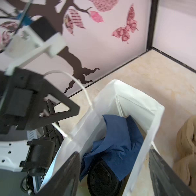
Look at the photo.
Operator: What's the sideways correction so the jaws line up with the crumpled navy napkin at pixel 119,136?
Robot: 1.0 cm to the right
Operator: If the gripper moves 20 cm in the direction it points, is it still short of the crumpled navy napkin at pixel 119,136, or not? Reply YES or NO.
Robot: NO
